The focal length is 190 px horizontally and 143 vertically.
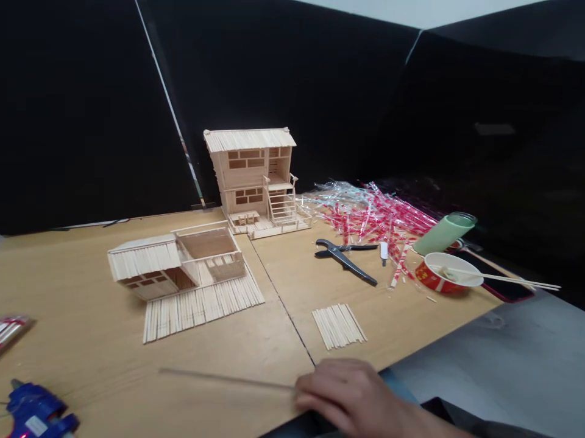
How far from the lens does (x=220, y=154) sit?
1.432 feet

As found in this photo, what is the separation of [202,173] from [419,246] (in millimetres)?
675

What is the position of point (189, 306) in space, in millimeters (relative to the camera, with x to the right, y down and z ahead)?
(-200, 225, 359)

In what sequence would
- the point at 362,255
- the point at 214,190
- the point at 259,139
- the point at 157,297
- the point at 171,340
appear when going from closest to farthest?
1. the point at 171,340
2. the point at 157,297
3. the point at 259,139
4. the point at 362,255
5. the point at 214,190

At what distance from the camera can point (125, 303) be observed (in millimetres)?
351

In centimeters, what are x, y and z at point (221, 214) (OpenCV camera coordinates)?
(-24.3, -2.1, 64.7)

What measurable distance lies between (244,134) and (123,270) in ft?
1.442

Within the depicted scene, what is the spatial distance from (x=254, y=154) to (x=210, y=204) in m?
0.305

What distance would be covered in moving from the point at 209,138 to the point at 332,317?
1.817 ft

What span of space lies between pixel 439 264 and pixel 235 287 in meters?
0.458

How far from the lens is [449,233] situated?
0.479 metres

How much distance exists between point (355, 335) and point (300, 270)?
7.38 inches

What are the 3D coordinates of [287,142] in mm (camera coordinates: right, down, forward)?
(-14, -255, 487)

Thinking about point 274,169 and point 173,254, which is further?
point 274,169

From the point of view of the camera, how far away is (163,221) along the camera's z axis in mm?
590

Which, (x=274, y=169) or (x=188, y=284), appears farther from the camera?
(x=274, y=169)

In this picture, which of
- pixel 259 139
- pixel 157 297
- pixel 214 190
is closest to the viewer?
pixel 157 297

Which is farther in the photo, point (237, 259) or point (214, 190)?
point (214, 190)

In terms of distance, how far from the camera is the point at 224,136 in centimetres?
43.6

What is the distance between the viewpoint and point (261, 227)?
0.588 m

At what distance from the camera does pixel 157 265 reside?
312 millimetres

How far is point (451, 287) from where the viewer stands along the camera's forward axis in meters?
0.424

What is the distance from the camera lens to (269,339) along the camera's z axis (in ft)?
1.071
